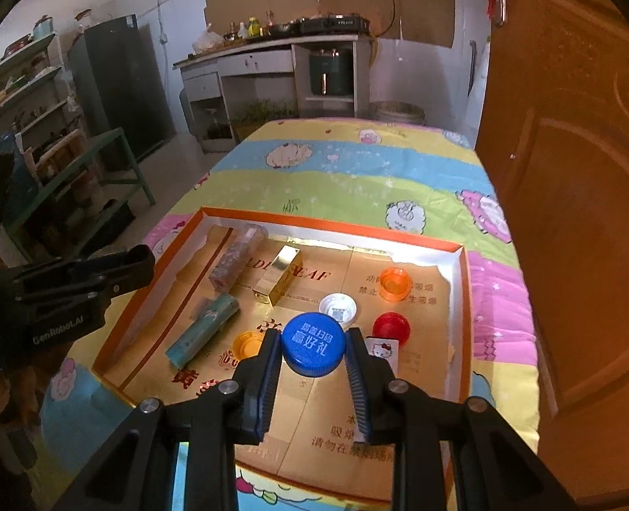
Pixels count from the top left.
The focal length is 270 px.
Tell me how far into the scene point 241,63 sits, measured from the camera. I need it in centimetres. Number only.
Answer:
118.4
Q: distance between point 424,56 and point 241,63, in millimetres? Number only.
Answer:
1120
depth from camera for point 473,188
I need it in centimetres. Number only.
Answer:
35.1
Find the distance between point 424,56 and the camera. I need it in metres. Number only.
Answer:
1.231
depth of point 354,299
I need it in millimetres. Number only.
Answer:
235
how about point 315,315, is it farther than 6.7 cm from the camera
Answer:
Yes
